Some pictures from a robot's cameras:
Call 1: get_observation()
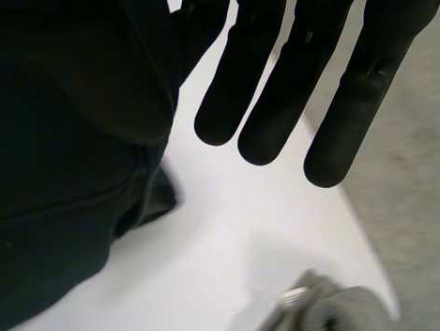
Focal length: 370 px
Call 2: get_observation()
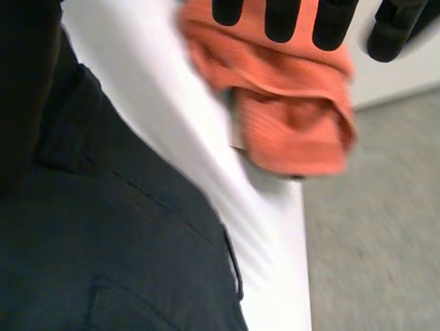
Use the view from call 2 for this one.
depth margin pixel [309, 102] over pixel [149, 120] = 13.7 cm.
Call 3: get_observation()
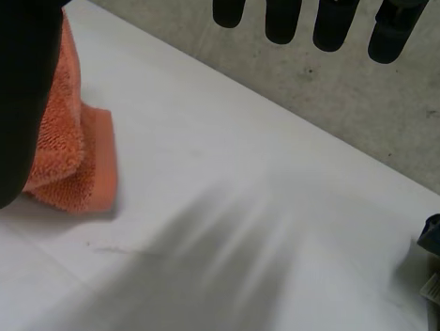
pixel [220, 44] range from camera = 69.3 cm.
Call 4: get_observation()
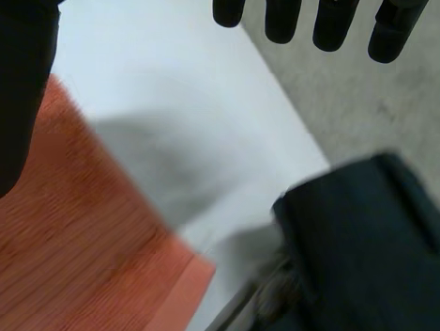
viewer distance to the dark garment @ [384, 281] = 16.1 cm.
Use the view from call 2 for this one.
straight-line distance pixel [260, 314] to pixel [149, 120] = 26.4 cm.
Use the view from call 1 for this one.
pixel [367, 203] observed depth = 64.5 cm.
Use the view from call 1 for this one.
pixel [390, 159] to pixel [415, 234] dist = 13.3 cm.
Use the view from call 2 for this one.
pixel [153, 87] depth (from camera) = 34.1 cm.
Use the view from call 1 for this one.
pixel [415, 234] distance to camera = 61.7 cm.
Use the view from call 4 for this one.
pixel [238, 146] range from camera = 35.7 cm.
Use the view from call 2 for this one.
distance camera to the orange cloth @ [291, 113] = 46.6 cm.
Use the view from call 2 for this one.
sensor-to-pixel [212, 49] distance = 43.4 cm.
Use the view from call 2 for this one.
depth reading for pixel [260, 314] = 43.1 cm.
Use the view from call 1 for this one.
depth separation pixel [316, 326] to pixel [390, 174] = 32.3 cm.
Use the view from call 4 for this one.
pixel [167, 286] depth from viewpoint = 20.1 cm.
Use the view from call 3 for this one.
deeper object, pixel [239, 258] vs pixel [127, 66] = Pixel [127, 66].
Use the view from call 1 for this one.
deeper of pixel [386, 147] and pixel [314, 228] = Pixel [386, 147].
